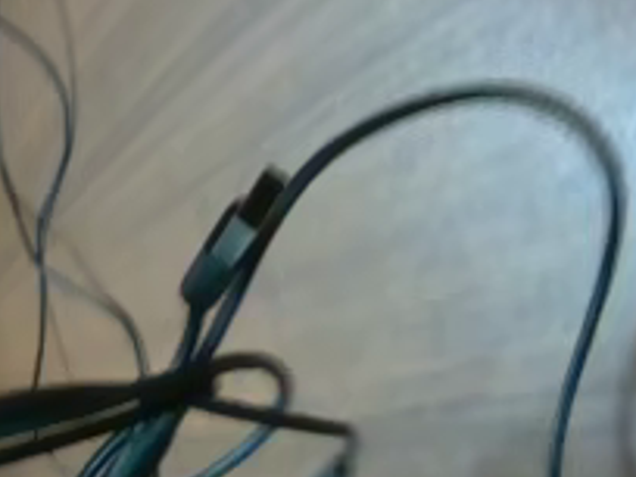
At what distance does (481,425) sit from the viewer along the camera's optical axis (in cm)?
31.9

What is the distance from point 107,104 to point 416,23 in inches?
8.85

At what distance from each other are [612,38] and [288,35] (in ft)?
0.45

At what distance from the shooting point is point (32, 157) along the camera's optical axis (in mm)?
591

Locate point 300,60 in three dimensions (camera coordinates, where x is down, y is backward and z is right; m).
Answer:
(-0.062, -0.372, -0.008)

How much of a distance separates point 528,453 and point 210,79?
0.20m

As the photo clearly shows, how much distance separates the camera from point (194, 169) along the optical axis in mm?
443

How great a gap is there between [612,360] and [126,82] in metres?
0.29

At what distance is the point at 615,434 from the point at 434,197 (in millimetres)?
91

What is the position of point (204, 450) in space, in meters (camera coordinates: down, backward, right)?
(0.099, -0.466, -0.054)

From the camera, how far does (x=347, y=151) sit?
0.36 meters

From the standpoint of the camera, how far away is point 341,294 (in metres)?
0.37

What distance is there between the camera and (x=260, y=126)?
39.9 centimetres

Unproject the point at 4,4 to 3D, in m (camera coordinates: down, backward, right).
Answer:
(-0.138, -0.596, -0.186)

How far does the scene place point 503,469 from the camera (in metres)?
0.31

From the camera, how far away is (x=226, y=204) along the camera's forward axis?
16.68 inches

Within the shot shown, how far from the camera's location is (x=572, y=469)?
29.2 centimetres
